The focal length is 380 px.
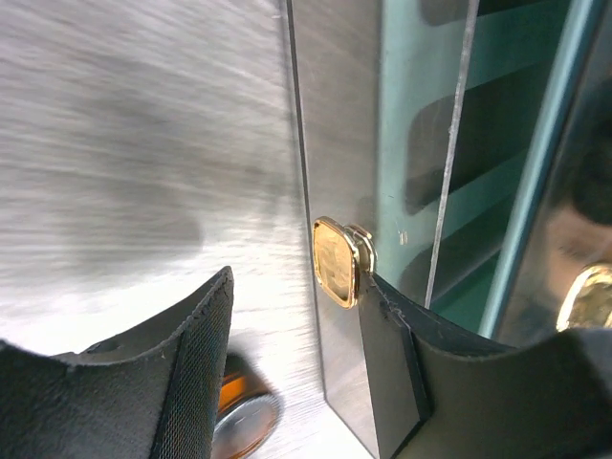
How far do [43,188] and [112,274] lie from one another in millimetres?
40

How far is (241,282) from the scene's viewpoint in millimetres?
182

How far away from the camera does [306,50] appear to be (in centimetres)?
15.1

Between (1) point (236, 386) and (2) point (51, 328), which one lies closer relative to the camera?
(2) point (51, 328)

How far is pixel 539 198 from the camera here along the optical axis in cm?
14.0

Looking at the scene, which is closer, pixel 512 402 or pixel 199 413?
pixel 512 402

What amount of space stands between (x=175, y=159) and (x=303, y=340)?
145 millimetres

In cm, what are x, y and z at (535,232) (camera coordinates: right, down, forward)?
(9.1, 0.0, 14.8)

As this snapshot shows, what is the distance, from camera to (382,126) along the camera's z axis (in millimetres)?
193

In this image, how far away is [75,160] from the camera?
4.60 inches

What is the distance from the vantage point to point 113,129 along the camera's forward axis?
0.12m

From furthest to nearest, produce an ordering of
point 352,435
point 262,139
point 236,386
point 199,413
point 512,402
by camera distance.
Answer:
point 352,435 → point 236,386 → point 262,139 → point 199,413 → point 512,402

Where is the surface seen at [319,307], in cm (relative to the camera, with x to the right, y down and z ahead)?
(0.8, 4.7, 23.2)

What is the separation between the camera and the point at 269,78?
14.6 centimetres

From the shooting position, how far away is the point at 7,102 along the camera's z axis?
10.1 centimetres

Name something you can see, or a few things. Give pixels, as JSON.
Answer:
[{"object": "clear panel", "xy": [449, 153]}, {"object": "small amber jar", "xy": [247, 421]}]

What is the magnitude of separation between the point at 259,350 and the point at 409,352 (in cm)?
14.6

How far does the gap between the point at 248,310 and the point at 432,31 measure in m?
0.17
